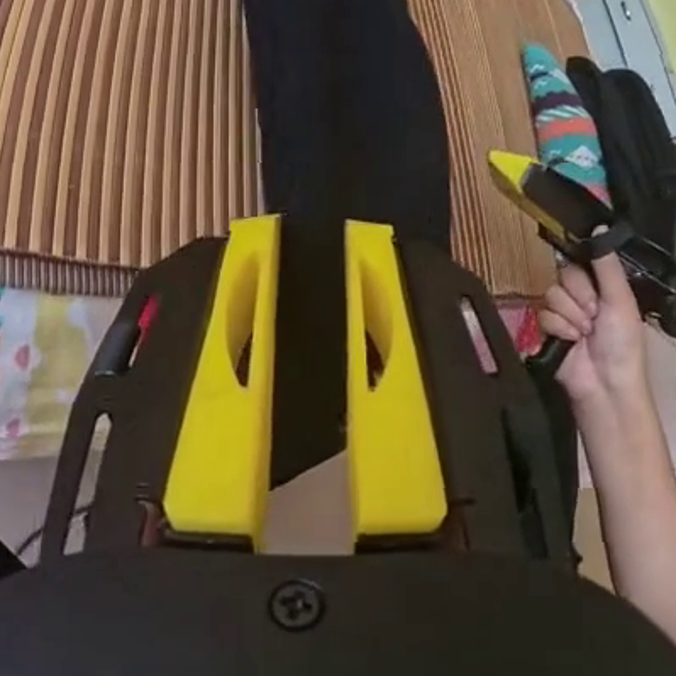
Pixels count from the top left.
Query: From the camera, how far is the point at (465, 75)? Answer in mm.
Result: 577 mm.
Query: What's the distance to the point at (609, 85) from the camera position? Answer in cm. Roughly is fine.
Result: 75 cm.
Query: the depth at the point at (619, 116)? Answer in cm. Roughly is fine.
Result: 74 cm.
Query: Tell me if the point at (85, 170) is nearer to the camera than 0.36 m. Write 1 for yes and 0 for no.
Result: 1
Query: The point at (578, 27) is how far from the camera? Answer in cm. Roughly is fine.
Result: 124 cm.
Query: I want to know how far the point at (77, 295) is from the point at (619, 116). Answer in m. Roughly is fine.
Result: 0.92 m.
